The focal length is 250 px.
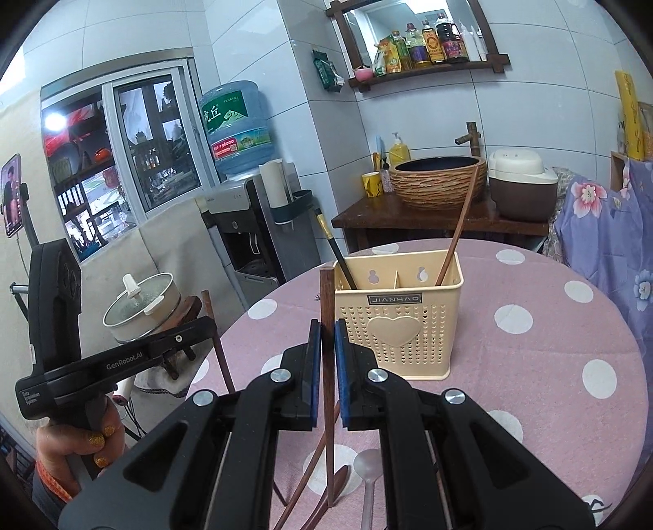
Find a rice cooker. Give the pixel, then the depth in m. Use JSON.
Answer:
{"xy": [522, 183], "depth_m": 0.493}

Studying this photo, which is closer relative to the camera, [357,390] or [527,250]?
[357,390]

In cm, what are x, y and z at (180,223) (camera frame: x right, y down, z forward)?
(-63.7, -17.4, 95.1)

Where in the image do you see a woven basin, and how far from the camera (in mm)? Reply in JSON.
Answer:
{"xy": [439, 179], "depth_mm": 693}

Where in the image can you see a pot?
[143,306]

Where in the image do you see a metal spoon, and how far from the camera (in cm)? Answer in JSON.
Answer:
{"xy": [367, 468], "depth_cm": 20.1}

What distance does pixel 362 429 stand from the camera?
6.7 centimetres

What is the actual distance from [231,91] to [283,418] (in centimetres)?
102.8

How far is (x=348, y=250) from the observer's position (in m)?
1.104

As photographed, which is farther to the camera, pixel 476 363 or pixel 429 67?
pixel 429 67

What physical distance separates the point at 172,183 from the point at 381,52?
1.129 metres

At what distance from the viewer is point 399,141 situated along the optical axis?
104.6 cm

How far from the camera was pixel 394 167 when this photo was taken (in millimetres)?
894

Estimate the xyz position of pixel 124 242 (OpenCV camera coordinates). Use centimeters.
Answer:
(-80.1, -8.4, 75.1)

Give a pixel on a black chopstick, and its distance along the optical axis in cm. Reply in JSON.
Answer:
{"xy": [335, 248], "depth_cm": 29.9}

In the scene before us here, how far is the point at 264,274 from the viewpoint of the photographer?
3.476 ft

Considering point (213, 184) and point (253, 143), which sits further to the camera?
point (213, 184)

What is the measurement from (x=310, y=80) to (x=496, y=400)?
3.623 feet

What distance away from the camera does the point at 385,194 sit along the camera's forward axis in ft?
3.624

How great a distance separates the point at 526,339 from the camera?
0.269 meters

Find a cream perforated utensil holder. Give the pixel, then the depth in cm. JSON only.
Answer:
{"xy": [398, 316], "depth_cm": 24.1}

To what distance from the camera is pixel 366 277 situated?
1.003 feet

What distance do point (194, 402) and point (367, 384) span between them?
0.183 feet
